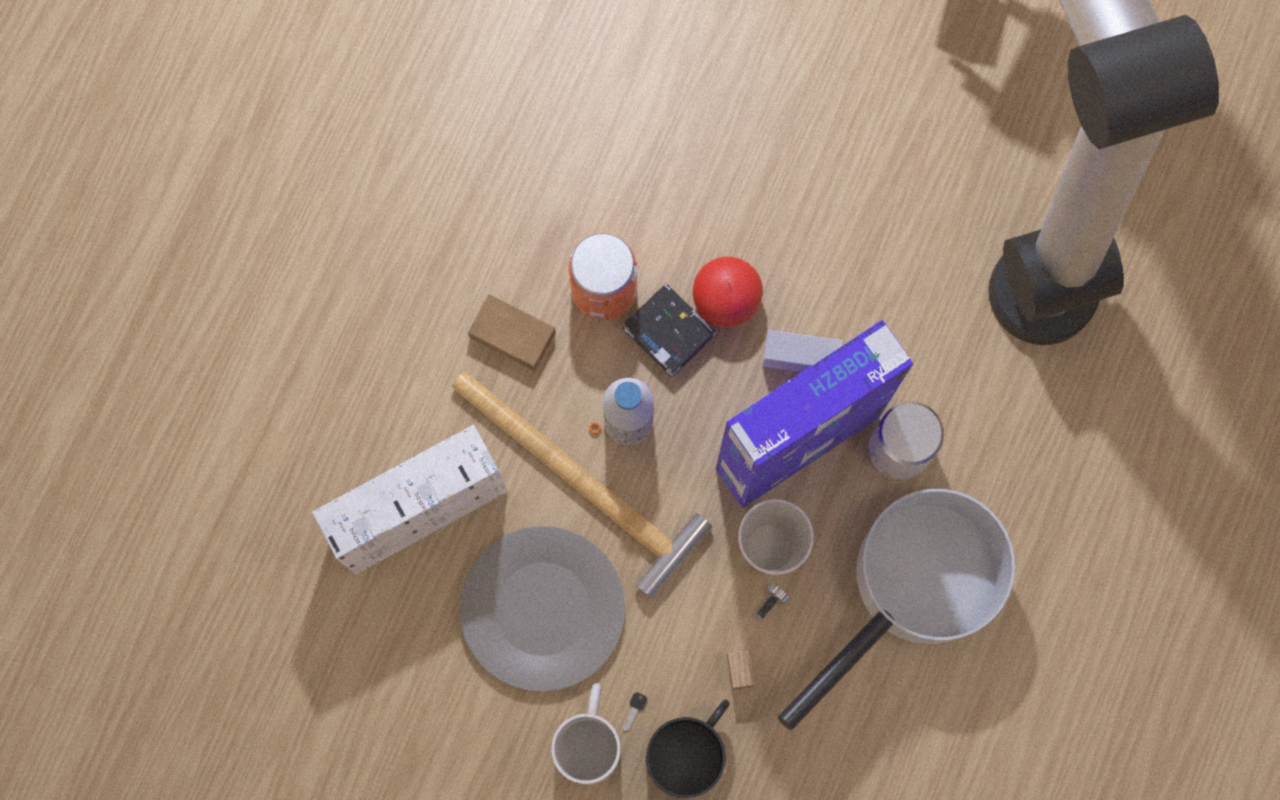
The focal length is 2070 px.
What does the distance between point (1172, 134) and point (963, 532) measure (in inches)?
21.87

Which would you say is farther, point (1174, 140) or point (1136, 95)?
point (1174, 140)

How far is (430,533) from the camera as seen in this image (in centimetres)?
241.2

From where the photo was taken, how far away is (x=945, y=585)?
2400mm

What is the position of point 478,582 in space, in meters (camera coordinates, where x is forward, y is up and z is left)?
(2.392, -0.211, 0.187)

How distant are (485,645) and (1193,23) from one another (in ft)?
3.45

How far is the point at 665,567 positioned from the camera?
7.811 feet

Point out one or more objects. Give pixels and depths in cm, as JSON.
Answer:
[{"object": "hammer", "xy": [593, 489], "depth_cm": 239.9}, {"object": "cup", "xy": [775, 536], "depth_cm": 241.0}]

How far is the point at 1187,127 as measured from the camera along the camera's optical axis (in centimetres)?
251.0

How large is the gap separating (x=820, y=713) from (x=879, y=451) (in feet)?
1.01

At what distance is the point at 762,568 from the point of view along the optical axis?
2.40 meters

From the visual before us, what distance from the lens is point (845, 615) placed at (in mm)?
2397

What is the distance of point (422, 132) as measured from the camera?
2.51 metres

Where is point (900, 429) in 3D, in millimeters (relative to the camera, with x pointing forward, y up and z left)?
(2327, -33, -293)

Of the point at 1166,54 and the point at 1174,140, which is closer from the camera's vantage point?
the point at 1166,54

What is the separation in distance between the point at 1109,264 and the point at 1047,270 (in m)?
0.07

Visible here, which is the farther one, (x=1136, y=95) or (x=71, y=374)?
(x=71, y=374)

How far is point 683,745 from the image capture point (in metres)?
2.37
